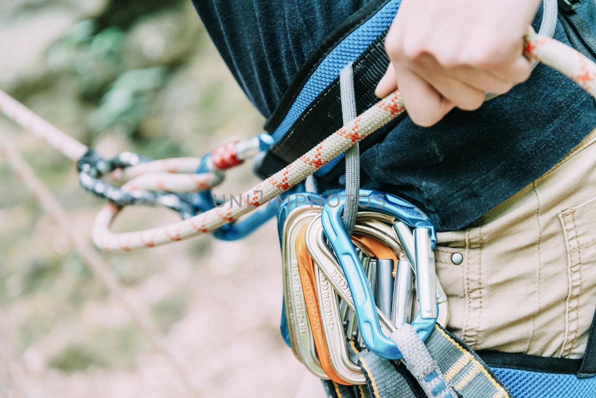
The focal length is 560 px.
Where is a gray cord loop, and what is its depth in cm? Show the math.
Pixel: (352, 151)
Edges: (347, 65), (351, 233)
Size in pixels = √((351 - 347)² + (233 - 65)²) = 168 px
True size ≈ 8.9 cm
Distance from the camera = focal length × true size / size in pixels = 560 × 8.9 / 168 = 29.7 cm
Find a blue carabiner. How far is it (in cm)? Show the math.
Pixel: (357, 268)
Edges: (362, 189), (388, 359)
Size in pixels = √((388 - 362)² + (359 - 189)²) = 172 px
True size ≈ 9.1 cm
Distance from the camera = focal length × true size / size in pixels = 560 × 9.1 / 172 = 29.6 cm
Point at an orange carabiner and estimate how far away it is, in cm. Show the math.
Pixel: (313, 306)
Edges: (300, 228), (332, 380)
Size in pixels = √((332 - 300)² + (380 - 228)²) = 155 px
True size ≈ 9.1 cm
Distance from the camera = focal length × true size / size in pixels = 560 × 9.1 / 155 = 32.9 cm
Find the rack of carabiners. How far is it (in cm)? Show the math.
Pixel: (356, 280)
Edges: (334, 381), (372, 191)
Size in pixels = √((372 - 334)² + (381 - 191)²) = 194 px
True size ≈ 10.9 cm
Distance from the camera = focal length × true size / size in pixels = 560 × 10.9 / 194 = 31.5 cm
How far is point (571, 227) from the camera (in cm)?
29.4
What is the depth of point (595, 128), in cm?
28.5
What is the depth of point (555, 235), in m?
0.294
